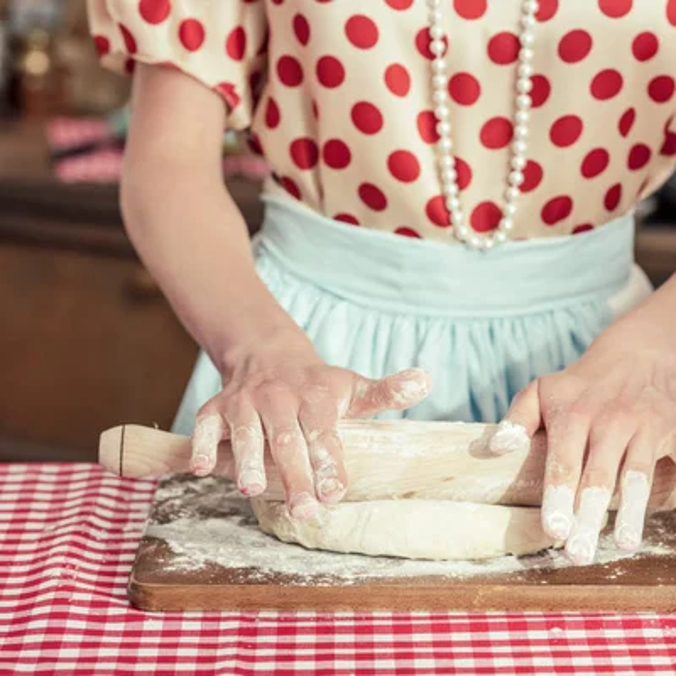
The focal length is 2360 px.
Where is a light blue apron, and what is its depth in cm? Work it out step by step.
Location: (440, 306)
Endpoints: (200, 357), (649, 289)
Apparent size = √((649 − 200)² + (357 − 289)²) = 454 px
Physical size ≈ 31.4 cm
Depth = focal length × physical size ÷ apparent size = 2360 × 31.4 ÷ 454 = 163.2 cm
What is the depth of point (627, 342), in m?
1.450
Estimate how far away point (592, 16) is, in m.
1.555
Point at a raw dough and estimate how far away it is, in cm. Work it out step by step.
Location: (409, 529)
Endpoints: (257, 519), (558, 543)
Apparent size = √((558 − 257)² + (543 − 519)²) = 302 px
Physical size ≈ 17.6 cm
Depth = focal length × physical size ÷ apparent size = 2360 × 17.6 ÷ 302 = 137.5 cm
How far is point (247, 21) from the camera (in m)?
1.604
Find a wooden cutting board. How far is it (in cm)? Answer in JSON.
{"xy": [293, 577], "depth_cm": 134.1}
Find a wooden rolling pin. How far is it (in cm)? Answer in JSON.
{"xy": [453, 467], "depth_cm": 140.0}
